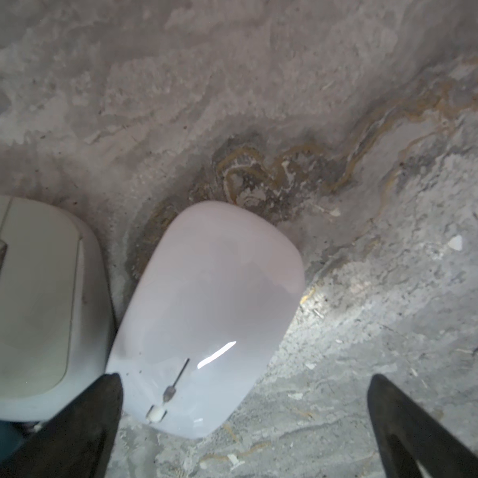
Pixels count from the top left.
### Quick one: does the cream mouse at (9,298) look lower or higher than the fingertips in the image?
higher

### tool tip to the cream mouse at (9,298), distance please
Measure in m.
0.086 m

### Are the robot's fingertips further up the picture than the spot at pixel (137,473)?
yes

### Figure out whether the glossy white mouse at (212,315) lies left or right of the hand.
left

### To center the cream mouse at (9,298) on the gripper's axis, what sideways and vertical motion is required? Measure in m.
left by 0.080 m / up by 0.030 m

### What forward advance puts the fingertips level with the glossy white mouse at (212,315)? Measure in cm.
0.9 cm

